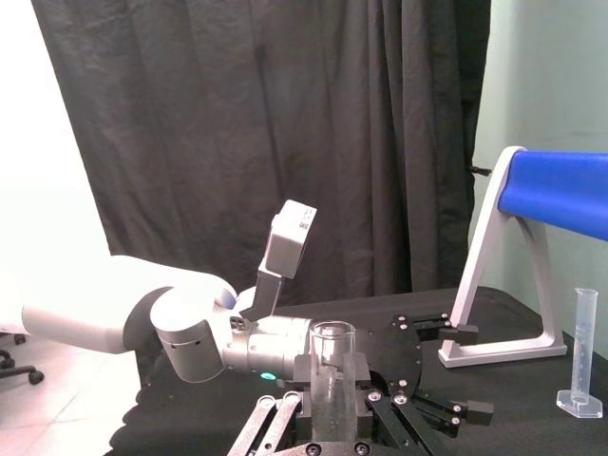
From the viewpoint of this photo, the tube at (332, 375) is 0.143m away.
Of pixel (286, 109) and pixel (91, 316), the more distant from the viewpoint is pixel (286, 109).
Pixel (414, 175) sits 0.823m from the camera.
